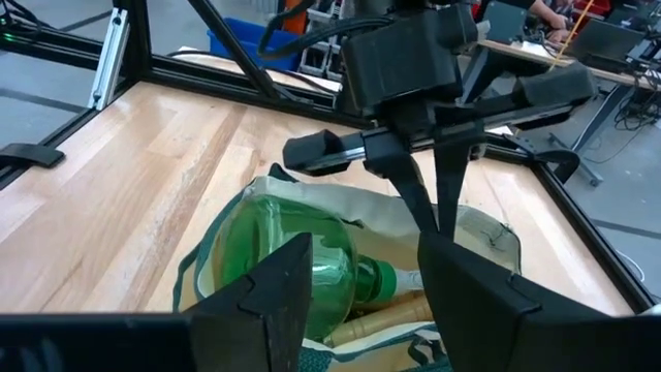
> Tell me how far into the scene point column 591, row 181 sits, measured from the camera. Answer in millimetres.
2661
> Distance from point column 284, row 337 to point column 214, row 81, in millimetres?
582
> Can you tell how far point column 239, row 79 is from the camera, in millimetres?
594
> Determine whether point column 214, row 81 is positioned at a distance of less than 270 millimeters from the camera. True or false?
false
